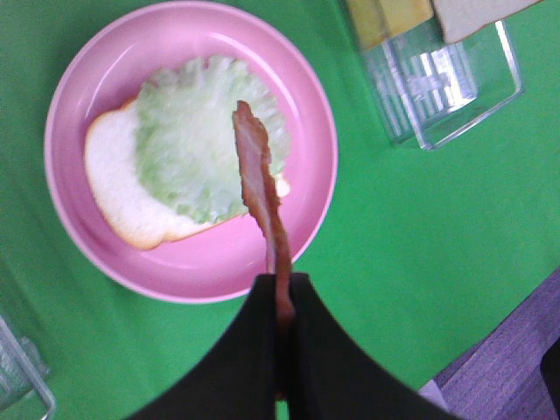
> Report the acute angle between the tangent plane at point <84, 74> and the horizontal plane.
around 57 degrees
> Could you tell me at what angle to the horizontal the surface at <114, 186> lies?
around 1 degree
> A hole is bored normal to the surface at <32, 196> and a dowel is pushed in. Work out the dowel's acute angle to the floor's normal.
around 0 degrees
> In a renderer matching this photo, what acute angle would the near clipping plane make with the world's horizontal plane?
around 25 degrees
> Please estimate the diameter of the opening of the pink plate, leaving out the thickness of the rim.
around 202 mm
